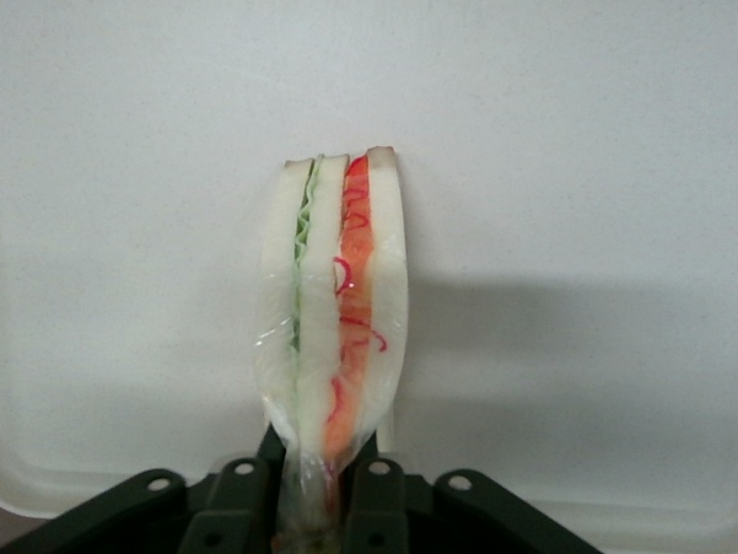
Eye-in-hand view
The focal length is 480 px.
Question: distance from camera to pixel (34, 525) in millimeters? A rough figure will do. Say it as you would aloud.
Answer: two hundred forty millimetres

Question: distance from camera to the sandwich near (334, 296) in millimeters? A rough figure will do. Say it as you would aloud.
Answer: one hundred forty-eight millimetres

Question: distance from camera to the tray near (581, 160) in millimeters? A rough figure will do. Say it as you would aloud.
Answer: one hundred ninety-seven millimetres

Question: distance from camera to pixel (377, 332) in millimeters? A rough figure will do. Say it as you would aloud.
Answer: one hundred forty-five millimetres

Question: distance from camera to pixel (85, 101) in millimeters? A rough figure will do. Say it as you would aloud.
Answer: two hundred millimetres

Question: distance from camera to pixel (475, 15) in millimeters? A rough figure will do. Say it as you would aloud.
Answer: one hundred eighty-nine millimetres

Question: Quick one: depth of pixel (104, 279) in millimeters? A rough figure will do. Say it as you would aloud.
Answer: two hundred fourteen millimetres

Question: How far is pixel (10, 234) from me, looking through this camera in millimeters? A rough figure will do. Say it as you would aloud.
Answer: two hundred eleven millimetres

